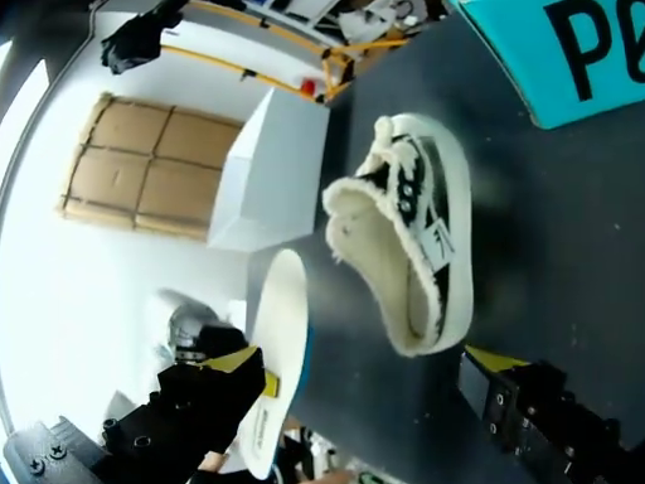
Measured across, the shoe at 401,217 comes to 13.4 centimetres.
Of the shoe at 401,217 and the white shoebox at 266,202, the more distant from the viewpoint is the white shoebox.
